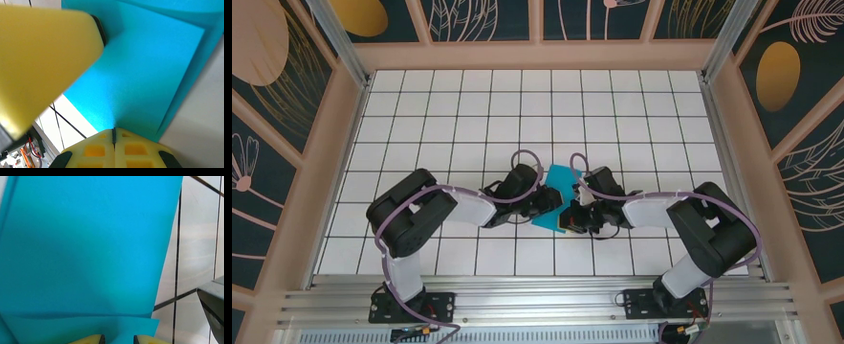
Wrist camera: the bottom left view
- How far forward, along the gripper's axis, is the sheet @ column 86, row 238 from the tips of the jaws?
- 1.5 centimeters
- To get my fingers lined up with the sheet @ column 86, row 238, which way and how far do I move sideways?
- 1.4 centimeters to the left
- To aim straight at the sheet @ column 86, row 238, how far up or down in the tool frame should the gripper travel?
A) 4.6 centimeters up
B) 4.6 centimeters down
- A
